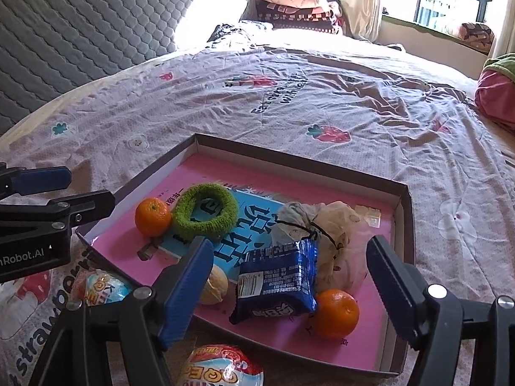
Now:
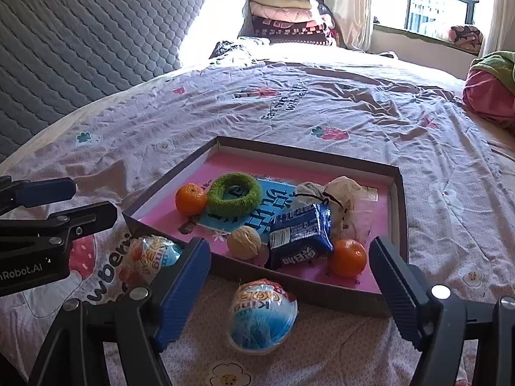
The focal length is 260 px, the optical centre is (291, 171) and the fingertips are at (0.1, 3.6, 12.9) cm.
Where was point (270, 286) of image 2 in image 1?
[228, 361]
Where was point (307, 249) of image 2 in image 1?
[283, 305]
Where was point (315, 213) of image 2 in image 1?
[298, 256]
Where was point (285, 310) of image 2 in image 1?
out of view
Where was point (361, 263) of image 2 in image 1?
[351, 323]
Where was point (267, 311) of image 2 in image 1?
out of view
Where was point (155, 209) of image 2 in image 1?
[113, 226]
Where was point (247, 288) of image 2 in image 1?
[199, 358]
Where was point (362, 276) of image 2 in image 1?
[351, 336]
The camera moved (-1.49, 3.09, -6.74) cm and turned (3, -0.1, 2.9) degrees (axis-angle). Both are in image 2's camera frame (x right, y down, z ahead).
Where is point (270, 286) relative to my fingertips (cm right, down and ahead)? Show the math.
Match in image 1: (228, 361)
Lens distortion: too large to triangulate
Depth ≈ 17.8 cm
Right of the camera ≈ -1.5 cm
Down from the camera ≈ 8.5 cm
Offset = (right, down, depth) - fingertips = (-1.5, 8.5, 17.8) - (0.1, 3.6, 12.9) = (-1.6, 4.9, 4.9) cm
Is that point where the fingertips would close? no
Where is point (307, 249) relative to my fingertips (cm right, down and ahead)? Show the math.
Match in image 1: (283, 305)
Lens distortion: too large to triangulate
Depth ≈ 22.2 cm
Right of the camera ≈ 1.4 cm
Down from the camera ≈ 6.9 cm
Offset = (right, down, depth) - fingertips = (1.4, 6.9, 22.2) - (0.1, 3.6, 12.9) = (1.3, 3.3, 9.3) cm
Is that point where the fingertips would close? no
